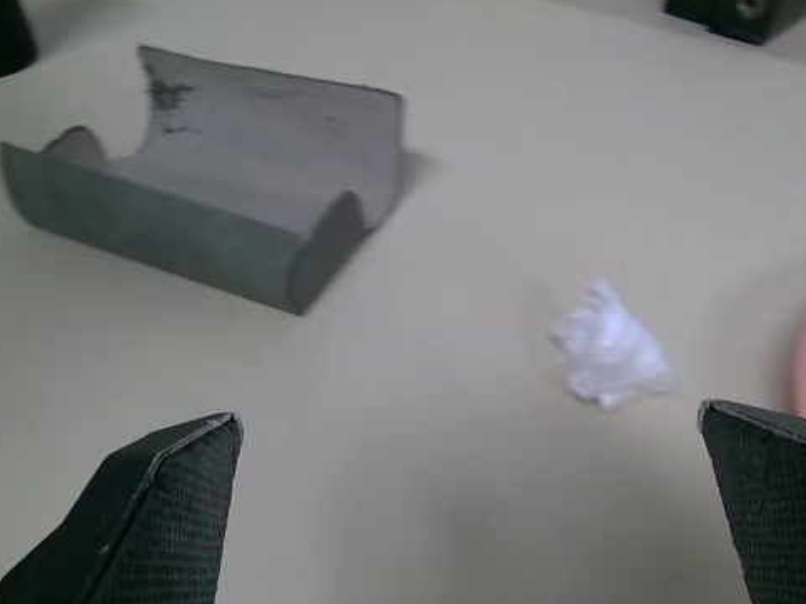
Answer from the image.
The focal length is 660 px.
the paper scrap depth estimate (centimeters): 21.7
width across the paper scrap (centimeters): 3.4
